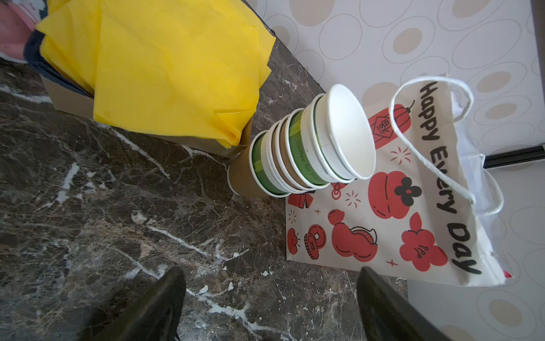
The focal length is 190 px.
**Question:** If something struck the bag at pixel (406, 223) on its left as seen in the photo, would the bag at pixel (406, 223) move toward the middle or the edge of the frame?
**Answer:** the edge

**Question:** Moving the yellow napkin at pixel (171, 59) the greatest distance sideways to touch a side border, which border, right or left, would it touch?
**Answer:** right

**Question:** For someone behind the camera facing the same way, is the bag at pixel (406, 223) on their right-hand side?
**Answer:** yes

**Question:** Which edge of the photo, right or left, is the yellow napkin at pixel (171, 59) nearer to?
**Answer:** left

